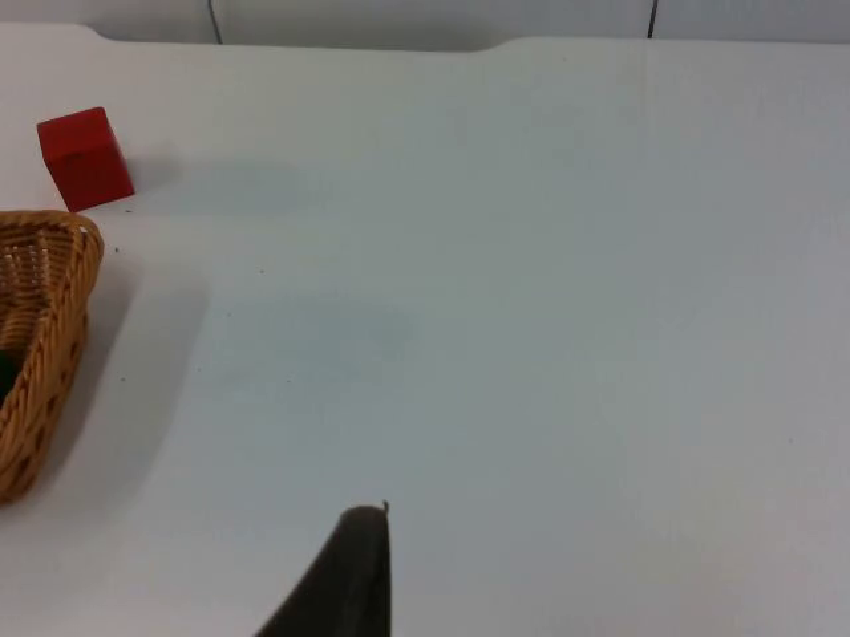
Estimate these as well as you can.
> Is the red cube @ <86, 158> more than 0.03 m wide, edge to edge?
Options: No | Yes
Yes
